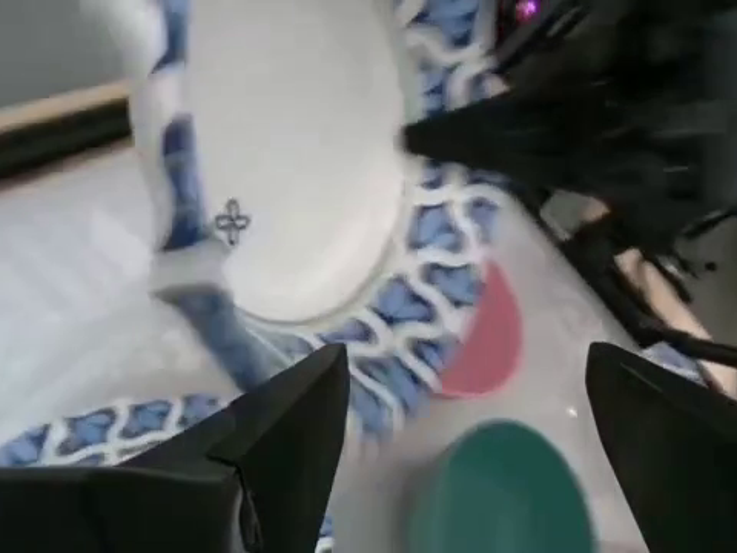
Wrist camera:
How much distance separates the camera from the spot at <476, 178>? 23.0 cm
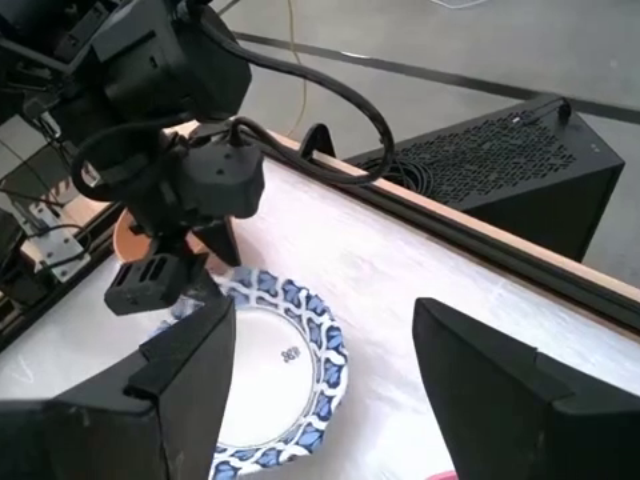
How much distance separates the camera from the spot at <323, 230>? 54.5 cm
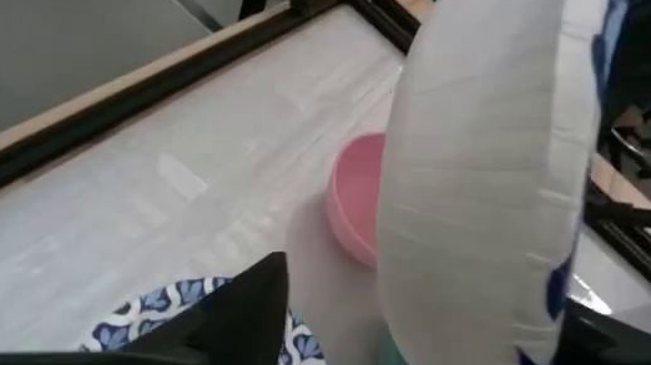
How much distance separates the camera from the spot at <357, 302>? 41.0 cm
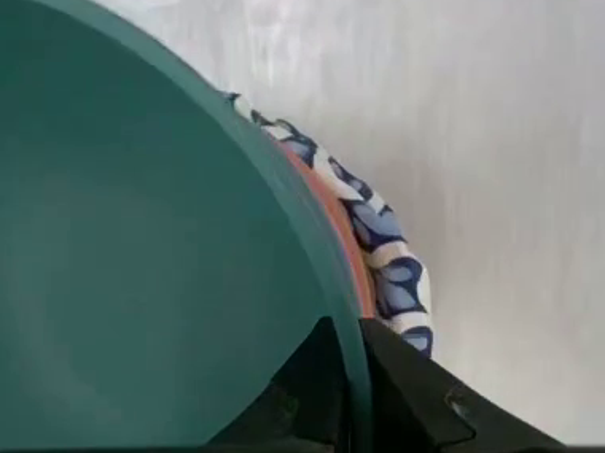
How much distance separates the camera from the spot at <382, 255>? 18.2 cm
